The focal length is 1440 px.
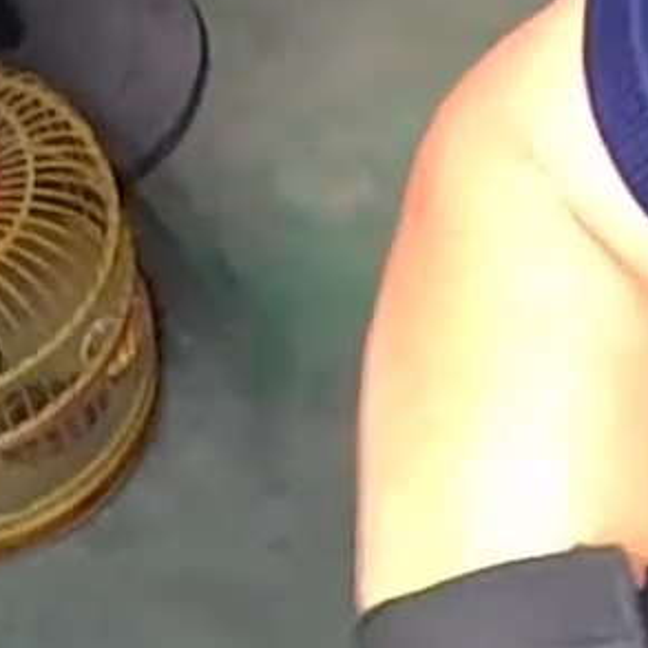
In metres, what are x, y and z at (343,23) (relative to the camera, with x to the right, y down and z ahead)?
(0.024, -0.357, 1.699)

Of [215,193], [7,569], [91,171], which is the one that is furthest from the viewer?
[215,193]

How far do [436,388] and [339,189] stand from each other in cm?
126.6

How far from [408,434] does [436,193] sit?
2.16 inches

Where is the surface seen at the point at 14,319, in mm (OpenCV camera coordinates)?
(-234, -3, 1080)

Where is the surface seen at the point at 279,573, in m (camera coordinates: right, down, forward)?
(-0.038, 0.212, 1.239)

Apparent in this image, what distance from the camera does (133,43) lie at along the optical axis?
1584 millimetres

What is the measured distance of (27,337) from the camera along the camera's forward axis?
1.092 meters

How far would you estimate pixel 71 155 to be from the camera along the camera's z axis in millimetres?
1143

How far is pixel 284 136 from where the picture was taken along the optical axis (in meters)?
1.586

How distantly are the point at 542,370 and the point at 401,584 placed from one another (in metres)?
0.054

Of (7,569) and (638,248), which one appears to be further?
(7,569)

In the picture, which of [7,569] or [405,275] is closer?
[405,275]

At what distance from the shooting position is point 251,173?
1550 millimetres

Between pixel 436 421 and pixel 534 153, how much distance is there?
0.204 ft

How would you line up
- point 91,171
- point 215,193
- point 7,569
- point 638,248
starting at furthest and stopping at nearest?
point 215,193
point 7,569
point 91,171
point 638,248

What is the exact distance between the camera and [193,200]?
151.7 cm

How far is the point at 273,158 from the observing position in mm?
1569

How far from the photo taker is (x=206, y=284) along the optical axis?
147.1 centimetres

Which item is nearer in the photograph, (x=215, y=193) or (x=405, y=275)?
(x=405, y=275)

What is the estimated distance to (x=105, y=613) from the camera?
123.5 cm

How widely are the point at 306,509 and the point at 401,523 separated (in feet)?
3.168

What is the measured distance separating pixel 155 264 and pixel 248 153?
18.1 cm
